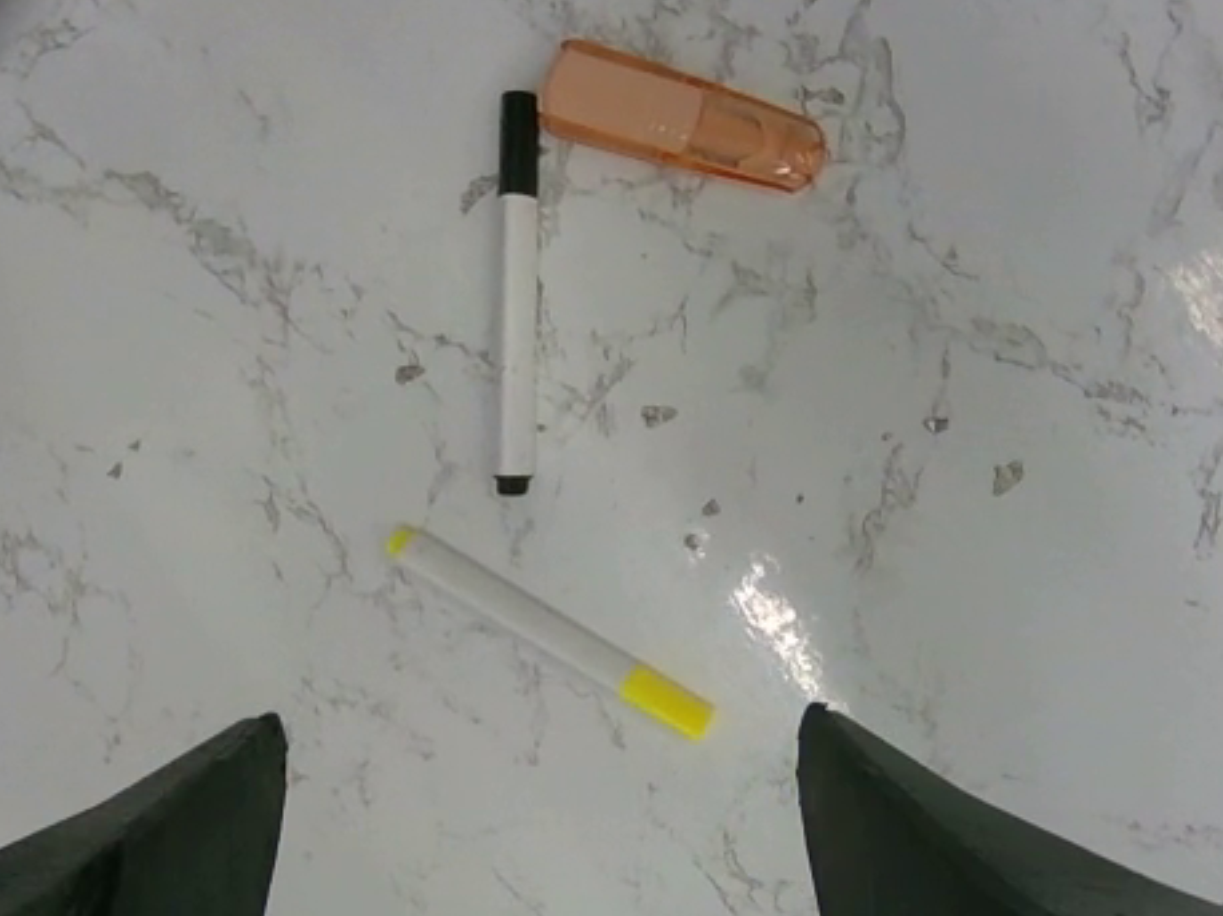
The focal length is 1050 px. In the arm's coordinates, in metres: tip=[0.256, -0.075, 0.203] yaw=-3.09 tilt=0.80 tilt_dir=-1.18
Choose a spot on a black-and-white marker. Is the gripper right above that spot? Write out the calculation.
Black-and-white marker: at (516, 289)
Where the gripper would land: (742, 576)
Gap right in the image ≈ -0.068 m
Gap up in the image ≈ 0.090 m
Image right, in the arm's axes = (cos(yaw), sin(yaw)) = (cos(-3.09), sin(-3.09)) = (-0.999, -0.052)
Image up, in the arm's axes = (-sin(yaw), cos(yaw)) = (0.052, -0.999)
Move = gap right × image right + gap up × image up = -0.068 × (-0.999, -0.052) + 0.090 × (0.052, -0.999) = (0.073, -0.086) m
New position = tip + move = (0.256, -0.075) + (0.073, -0.086) = (0.329, -0.161) m
Distance to move = √(0.073² + (-0.086)²) = 0.113 m
Lined up (within 0.02 m)? 0.113 ≥ 0.02, so no
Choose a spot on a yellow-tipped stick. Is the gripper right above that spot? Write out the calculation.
Yellow-tipped stick: at (548, 631)
Where the gripper would land: (742, 576)
Gap right in the image ≈ -0.062 m
Gap up in the image ≈ -0.019 m
Image right, in the arm's axes = (cos(yaw), sin(yaw)) = (cos(-3.09), sin(-3.09)) = (-0.999, -0.052)
Image up, in the arm's axes = (-sin(yaw), cos(yaw)) = (0.052, -0.999)
Move = gap right × image right + gap up × image up = -0.062 × (-0.999, -0.052) + (-0.019) × (0.052, -0.999) = (0.061, 0.022) m
New position = tip + move = (0.256, -0.075) + (0.061, 0.022) = (0.317, -0.053) m
Distance to move = √(0.061² + 0.022²) = 0.065 m
Lined up (within 0.02 m)? 0.065 ≥ 0.02, so no
